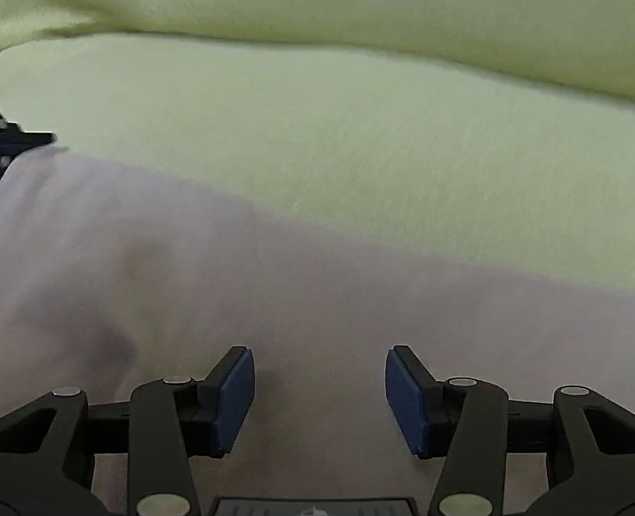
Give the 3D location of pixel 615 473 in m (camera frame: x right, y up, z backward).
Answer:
(0.043, -0.031, -0.059)

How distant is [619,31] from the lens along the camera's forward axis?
372 millimetres

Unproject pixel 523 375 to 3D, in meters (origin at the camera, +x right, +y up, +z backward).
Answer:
(0.084, -0.049, -0.193)

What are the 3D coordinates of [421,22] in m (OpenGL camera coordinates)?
(0.103, 0.230, -0.456)

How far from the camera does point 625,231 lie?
0.262 m

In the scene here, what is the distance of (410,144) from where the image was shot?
341mm

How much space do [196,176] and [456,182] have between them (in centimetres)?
16.4

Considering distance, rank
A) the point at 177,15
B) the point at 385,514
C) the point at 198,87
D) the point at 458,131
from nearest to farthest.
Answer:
the point at 385,514 → the point at 458,131 → the point at 198,87 → the point at 177,15

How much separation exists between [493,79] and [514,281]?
27.6 cm

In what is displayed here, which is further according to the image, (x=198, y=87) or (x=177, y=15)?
(x=177, y=15)

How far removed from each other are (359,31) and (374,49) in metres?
0.024

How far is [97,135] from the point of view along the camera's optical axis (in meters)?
0.384

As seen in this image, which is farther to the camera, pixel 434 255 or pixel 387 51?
pixel 387 51

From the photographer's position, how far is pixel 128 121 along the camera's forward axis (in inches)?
15.64

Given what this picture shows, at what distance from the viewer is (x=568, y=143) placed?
340 mm

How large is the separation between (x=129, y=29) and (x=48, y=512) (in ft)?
2.284

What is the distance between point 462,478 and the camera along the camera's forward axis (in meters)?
0.065

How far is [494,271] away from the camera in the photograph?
0.241 meters

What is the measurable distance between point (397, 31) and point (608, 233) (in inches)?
12.41

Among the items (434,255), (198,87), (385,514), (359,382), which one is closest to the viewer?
(385,514)

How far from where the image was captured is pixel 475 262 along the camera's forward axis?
246mm

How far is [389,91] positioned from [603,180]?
19.4 cm

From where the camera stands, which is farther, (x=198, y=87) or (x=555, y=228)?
(x=198, y=87)
